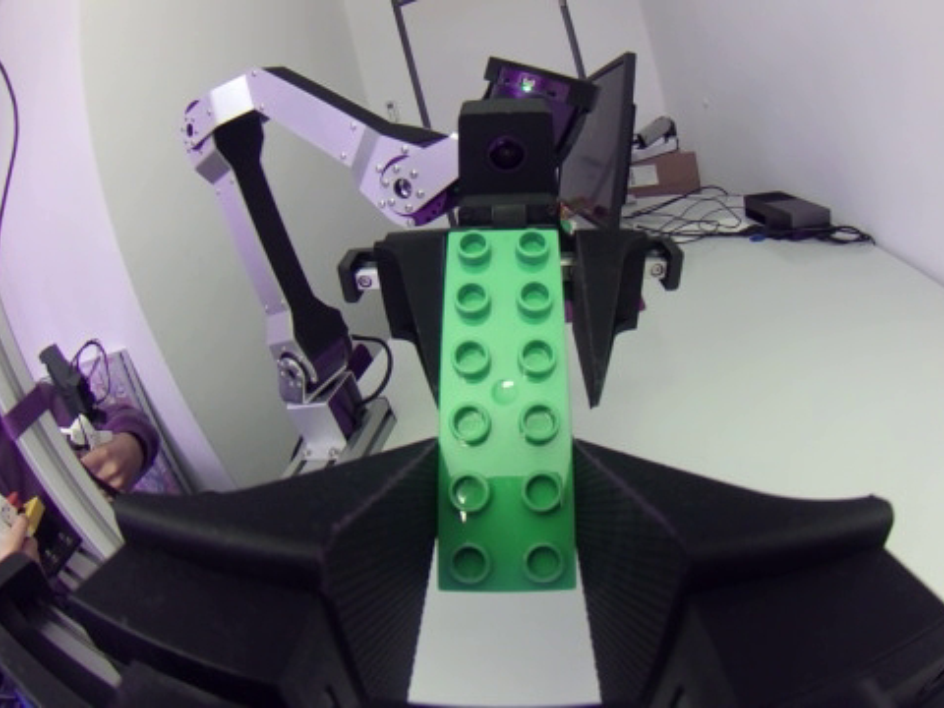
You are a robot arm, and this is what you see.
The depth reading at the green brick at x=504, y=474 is 101 mm.
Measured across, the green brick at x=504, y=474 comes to 31 mm.
